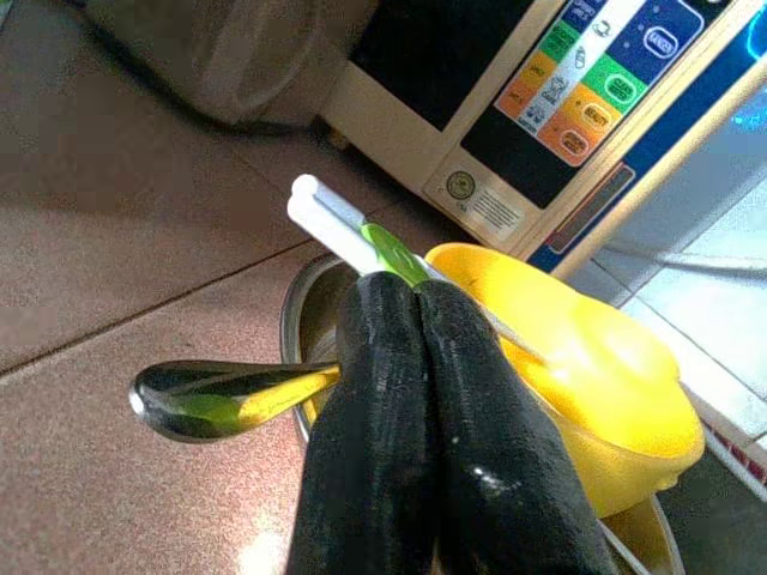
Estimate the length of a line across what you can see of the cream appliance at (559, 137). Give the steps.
Physical size ≈ 21.7 cm
Edges: (345, 137), (705, 137)
Apparent size = 705 − 345 = 360 px
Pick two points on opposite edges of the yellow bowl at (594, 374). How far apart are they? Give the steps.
Physical size ≈ 10.3 cm
Edges: (518, 261), (669, 486)
Apparent size = √((669 − 518)² + (486 − 261)²) = 271 px
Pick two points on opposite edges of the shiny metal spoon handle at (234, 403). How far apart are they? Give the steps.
Physical size ≈ 1.4 cm
Edges: (234, 363), (234, 434)
Apparent size = 434 − 363 = 71 px
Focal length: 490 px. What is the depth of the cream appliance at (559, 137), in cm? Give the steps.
Distance = focal length × physical size / apparent size = 490 × 21.7 / 360 = 29.5 cm
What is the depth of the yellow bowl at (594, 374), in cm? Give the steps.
Distance = focal length × physical size / apparent size = 490 × 10.3 / 271 = 18.6 cm
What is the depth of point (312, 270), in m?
0.17
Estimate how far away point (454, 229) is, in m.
0.35
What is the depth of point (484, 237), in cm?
32.6
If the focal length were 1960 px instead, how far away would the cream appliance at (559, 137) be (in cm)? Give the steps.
Distance = focal length × physical size / apparent size = 1960 × 21.7 / 360 = 118.1 cm
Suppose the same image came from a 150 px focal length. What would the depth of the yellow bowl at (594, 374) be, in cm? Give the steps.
Distance = focal length × physical size / apparent size = 150 × 10.3 / 271 = 5.7 cm
